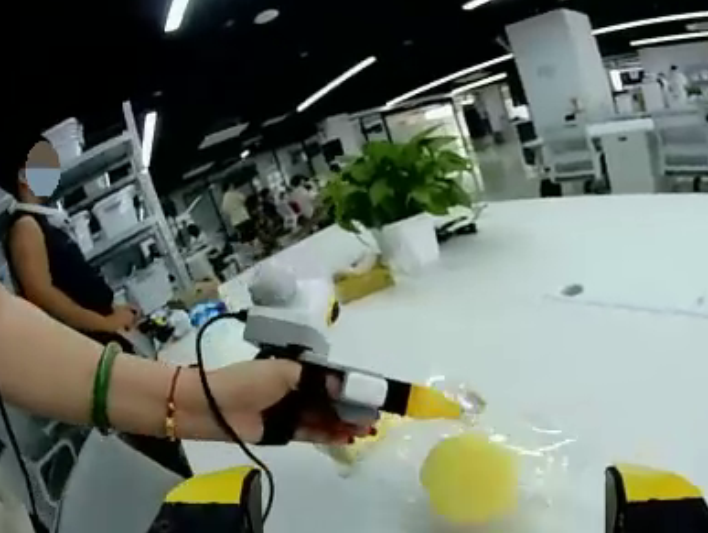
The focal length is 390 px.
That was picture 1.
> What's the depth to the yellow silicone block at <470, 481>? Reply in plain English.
From the viewpoint of this photo, the yellow silicone block at <470, 481> is 0.25 m away.
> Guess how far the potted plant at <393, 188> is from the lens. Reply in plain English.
The camera sees the potted plant at <393, 188> at a depth of 0.85 m.
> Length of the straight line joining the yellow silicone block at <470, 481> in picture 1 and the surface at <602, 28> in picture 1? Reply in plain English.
Going straight from the yellow silicone block at <470, 481> in picture 1 to the surface at <602, 28> in picture 1 covers 6.54 m.
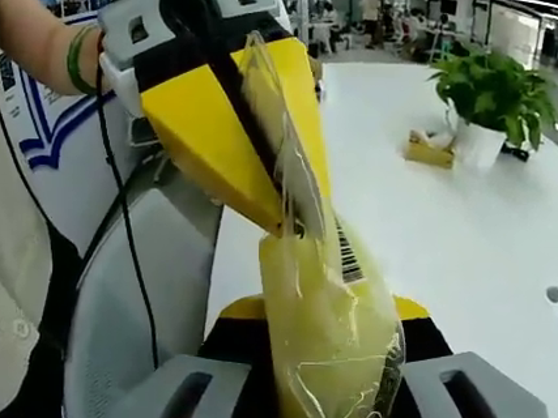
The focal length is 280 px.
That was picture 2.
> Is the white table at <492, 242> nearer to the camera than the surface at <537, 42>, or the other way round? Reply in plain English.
For the surface at <537, 42> versus the white table at <492, 242>, closer to the camera is the white table at <492, 242>.
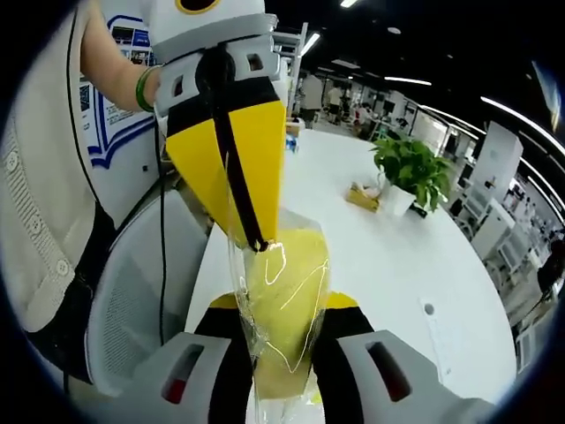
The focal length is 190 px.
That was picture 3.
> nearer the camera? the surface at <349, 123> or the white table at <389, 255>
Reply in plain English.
Looking at the surface at <349, 123> and the white table at <389, 255>, the camera sits closer to the white table at <389, 255>.
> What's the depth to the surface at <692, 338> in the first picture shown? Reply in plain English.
The surface at <692, 338> in the first picture shown has a depth from the camera of 0.32 m.
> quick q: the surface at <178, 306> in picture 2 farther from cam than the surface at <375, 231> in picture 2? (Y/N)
N
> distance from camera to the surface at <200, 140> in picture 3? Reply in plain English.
From the lens, the surface at <200, 140> in picture 3 is about 0.06 m away.
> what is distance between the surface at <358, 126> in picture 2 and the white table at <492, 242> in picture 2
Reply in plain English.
Straight-line distance, the surface at <358, 126> in picture 2 to the white table at <492, 242> in picture 2: 0.56 m.
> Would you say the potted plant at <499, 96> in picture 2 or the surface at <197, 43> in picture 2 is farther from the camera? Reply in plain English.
Seen from the camera, of the potted plant at <499, 96> in picture 2 and the surface at <197, 43> in picture 2 the further one is the potted plant at <499, 96> in picture 2.
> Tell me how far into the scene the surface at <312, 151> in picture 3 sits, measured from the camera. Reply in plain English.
The camera is separated from the surface at <312, 151> in picture 3 by 1.13 m.
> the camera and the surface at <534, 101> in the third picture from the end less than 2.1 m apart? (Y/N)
N
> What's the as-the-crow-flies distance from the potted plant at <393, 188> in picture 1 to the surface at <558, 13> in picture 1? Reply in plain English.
Going straight from the potted plant at <393, 188> in picture 1 to the surface at <558, 13> in picture 1 covers 5.34 m.
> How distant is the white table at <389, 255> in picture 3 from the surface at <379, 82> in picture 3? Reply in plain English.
Going straight from the surface at <379, 82> in picture 3 to the white table at <389, 255> in picture 3 covers 6.21 m.
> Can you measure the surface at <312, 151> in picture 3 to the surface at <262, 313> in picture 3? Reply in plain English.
A string stretched from the surface at <312, 151> in picture 3 to the surface at <262, 313> in picture 3 would measure 1.15 m.
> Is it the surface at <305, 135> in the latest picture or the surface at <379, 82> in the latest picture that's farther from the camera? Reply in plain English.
Given the surface at <305, 135> in the latest picture and the surface at <379, 82> in the latest picture, the farther one from the lens is the surface at <379, 82> in the latest picture.
